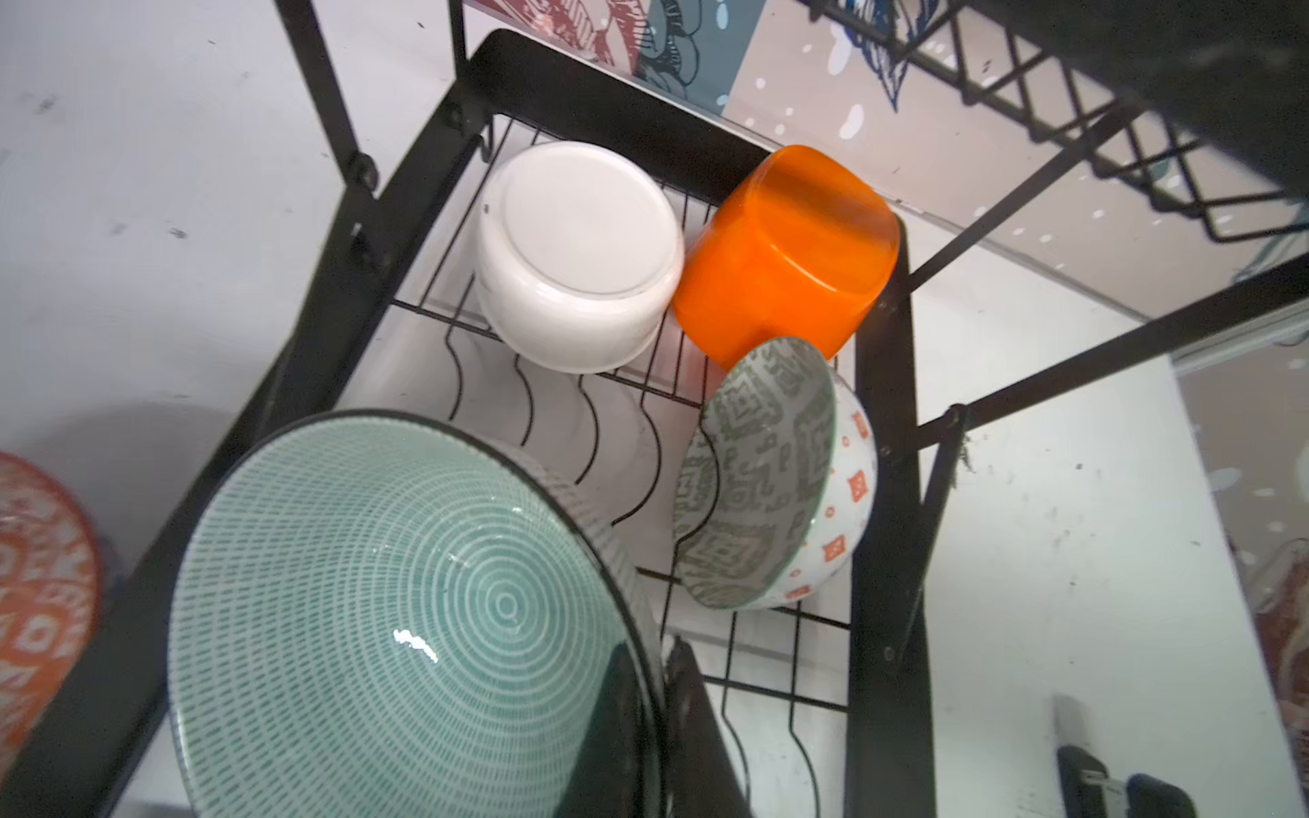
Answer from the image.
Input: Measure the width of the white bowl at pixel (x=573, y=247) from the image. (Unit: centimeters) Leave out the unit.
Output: 9.8
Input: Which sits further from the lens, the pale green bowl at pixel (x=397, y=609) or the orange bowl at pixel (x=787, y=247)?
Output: orange bowl
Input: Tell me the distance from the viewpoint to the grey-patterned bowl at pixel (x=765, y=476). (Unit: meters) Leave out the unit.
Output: 0.256
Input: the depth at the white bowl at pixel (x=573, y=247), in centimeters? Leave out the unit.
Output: 21.5
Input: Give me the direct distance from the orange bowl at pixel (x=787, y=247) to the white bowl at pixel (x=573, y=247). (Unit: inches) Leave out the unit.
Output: 4.0
